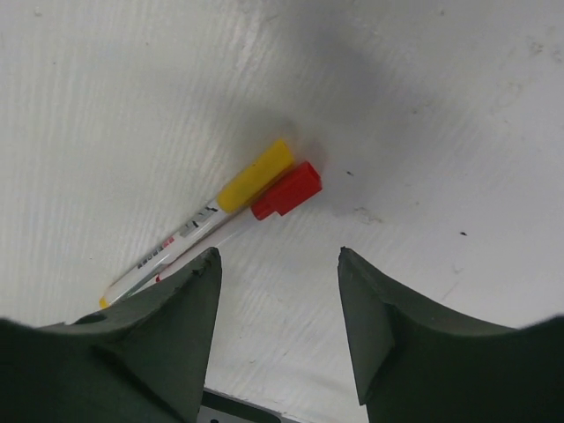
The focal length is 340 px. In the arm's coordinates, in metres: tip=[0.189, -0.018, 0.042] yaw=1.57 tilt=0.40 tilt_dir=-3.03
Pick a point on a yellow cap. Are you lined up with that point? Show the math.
Yellow cap: pixel (277, 159)
Going straight down, the gripper lands at: (283, 225)
Offset right in the image ≈ -0.002 m
Offset up in the image ≈ 0.037 m
Image right, in the arm's axes = (cos(yaw), sin(yaw)) = (cos(1.57), sin(1.57)) = (0.001, 1.000)
Image up, in the arm's axes = (-sin(yaw), cos(yaw)) = (-1.000, 0.001)
Move = offset right × image right + offset up × image up = -0.002 × (0.001, 1.000) + 0.037 × (-1.000, 0.001) = (-0.037, -0.002) m
Goal = tip + move = (0.189, -0.018) + (-0.037, -0.002) = (0.152, -0.020) m
Length of the move = √((-0.037)² + (-0.002)²) = 0.037 m
Lined up (within 0.02 m)? 0.037 ≥ 0.02, so no
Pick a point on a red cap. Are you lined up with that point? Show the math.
Red cap: pixel (300, 184)
Going straight down, the gripper lands at: (283, 225)
Offset right in the image ≈ 0.009 m
Offset up in the image ≈ 0.027 m
Image right, in the arm's axes = (cos(yaw), sin(yaw)) = (cos(1.57), sin(1.57)) = (0.001, 1.000)
Image up, in the arm's axes = (-sin(yaw), cos(yaw)) = (-1.000, 0.001)
Move = offset right × image right + offset up × image up = 0.009 × (0.001, 1.000) + 0.027 × (-1.000, 0.001) = (-0.027, 0.009) m
Goal = tip + move = (0.189, -0.018) + (-0.027, 0.009) = (0.162, -0.009) m
Length of the move = √((-0.027)² + 0.009²) = 0.028 m
Lined up (within 0.02 m)? 0.028 ≥ 0.02, so no
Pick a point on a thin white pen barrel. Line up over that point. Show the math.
Thin white pen barrel: pixel (210, 216)
Going straight down, the gripper lands at: (283, 225)
Offset right in the image ≈ -0.034 m
Offset up in the image ≈ 0.008 m
Image right, in the arm's axes = (cos(yaw), sin(yaw)) = (cos(1.57), sin(1.57)) = (0.001, 1.000)
Image up, in the arm's axes = (-sin(yaw), cos(yaw)) = (-1.000, 0.001)
Move = offset right × image right + offset up × image up = -0.034 × (0.001, 1.000) + 0.008 × (-1.000, 0.001) = (-0.008, -0.034) m
Goal = tip + move = (0.189, -0.018) + (-0.008, -0.034) = (0.181, -0.052) m
Length of the move = √((-0.008)² + (-0.034)²) = 0.035 m
Lined up already (within 0.02 m)? 0.035 ≥ 0.02, so no
